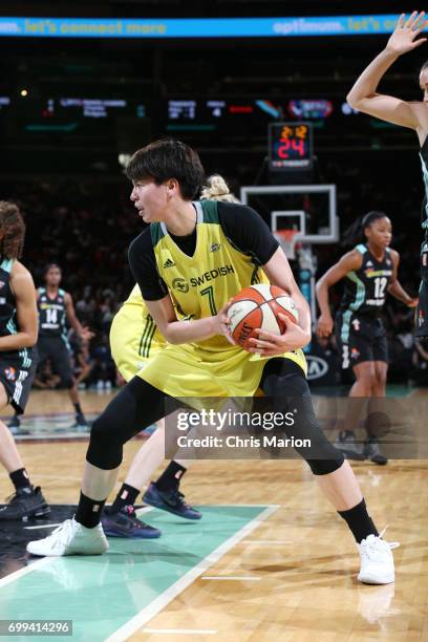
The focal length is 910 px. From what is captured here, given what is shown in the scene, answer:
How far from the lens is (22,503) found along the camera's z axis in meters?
5.30

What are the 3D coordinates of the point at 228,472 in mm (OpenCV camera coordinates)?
(117, 1252, 7527)

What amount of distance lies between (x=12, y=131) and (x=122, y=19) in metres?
4.53

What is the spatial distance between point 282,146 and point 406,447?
644 cm

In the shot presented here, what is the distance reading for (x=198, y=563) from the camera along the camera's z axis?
4.32 m

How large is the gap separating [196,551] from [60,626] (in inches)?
56.1

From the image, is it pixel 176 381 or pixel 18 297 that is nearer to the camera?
pixel 176 381

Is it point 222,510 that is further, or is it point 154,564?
point 222,510

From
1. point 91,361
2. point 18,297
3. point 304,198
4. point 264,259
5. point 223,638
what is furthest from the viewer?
point 91,361

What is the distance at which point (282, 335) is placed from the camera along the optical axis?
3.57m

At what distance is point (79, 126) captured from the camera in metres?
23.8

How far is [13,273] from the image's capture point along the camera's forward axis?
5.36m

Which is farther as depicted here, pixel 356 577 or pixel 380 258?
pixel 380 258

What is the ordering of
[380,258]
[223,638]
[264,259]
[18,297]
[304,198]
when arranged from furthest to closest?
[304,198] > [380,258] > [18,297] > [264,259] > [223,638]

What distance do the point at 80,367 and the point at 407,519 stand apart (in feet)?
48.0

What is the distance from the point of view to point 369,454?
26.6 feet

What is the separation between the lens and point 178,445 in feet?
17.0

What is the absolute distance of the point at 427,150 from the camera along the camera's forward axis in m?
4.05

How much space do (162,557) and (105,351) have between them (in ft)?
51.1

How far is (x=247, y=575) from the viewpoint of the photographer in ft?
13.5

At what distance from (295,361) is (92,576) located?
1.31m

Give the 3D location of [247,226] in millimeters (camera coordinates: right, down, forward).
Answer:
(138, -398, 3816)

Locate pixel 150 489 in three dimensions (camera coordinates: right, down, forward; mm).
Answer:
(-376, 998, 5398)
